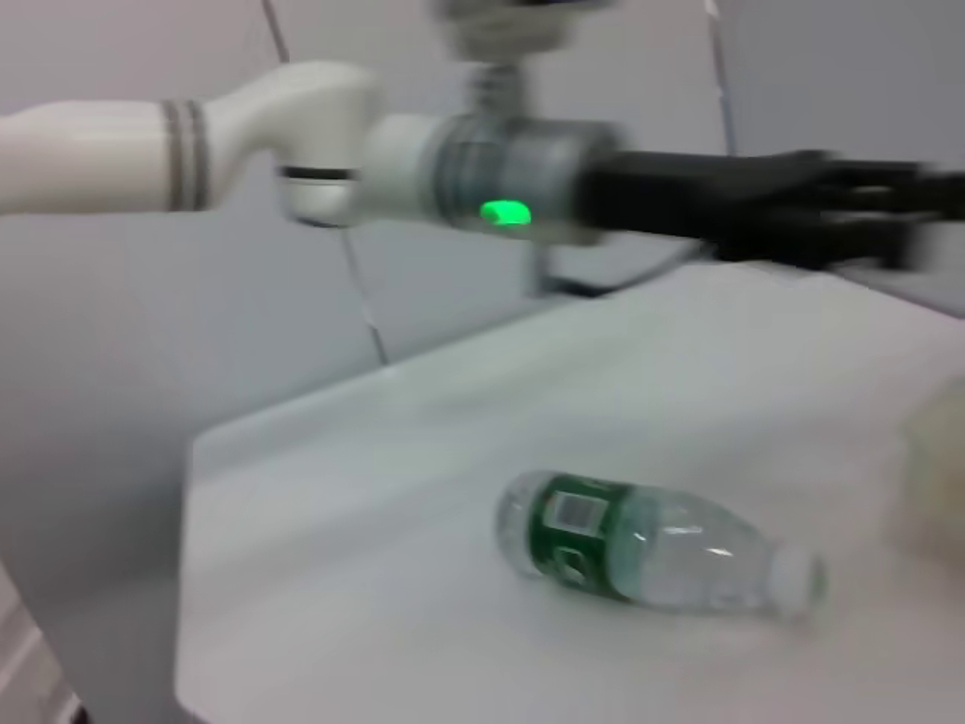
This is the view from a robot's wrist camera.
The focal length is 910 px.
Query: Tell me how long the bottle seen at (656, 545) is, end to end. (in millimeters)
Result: about 181 mm
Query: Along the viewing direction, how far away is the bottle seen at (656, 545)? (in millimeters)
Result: about 467 mm
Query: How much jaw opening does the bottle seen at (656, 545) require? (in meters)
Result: about 0.062 m
